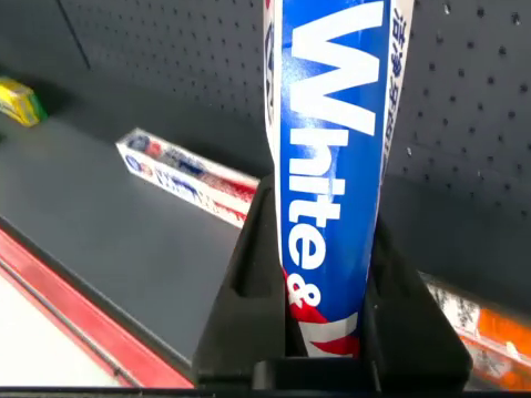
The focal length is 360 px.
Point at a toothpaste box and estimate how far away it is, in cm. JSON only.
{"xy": [204, 182], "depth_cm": 35.6}
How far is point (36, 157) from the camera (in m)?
0.462
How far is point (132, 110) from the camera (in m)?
0.516
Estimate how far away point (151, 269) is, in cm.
34.0
